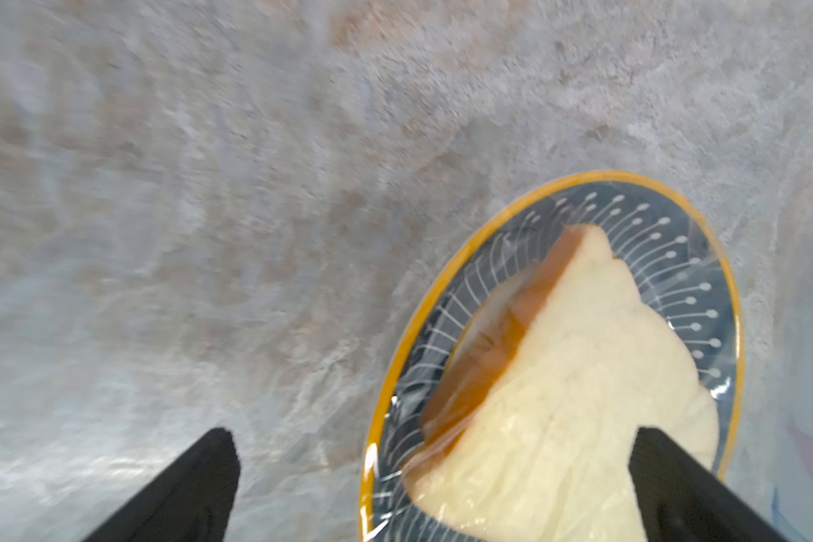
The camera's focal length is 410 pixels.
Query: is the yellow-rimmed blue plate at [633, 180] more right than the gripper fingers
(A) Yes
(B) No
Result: A
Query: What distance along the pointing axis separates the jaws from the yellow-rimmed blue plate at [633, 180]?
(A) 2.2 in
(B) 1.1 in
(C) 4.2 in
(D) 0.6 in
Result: C
